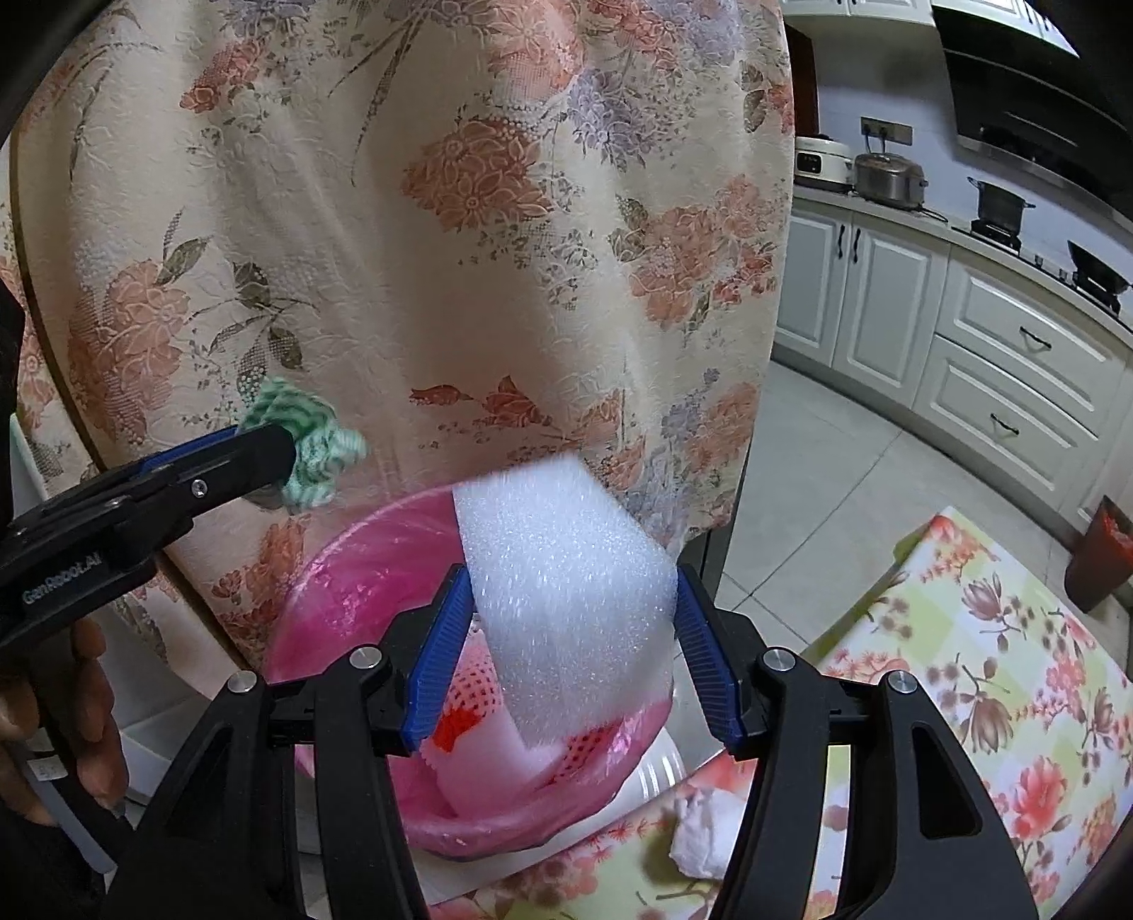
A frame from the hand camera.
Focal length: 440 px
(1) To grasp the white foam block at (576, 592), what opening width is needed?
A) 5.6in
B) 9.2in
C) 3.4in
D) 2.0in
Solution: D)
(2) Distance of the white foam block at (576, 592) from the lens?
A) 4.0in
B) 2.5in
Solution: A)
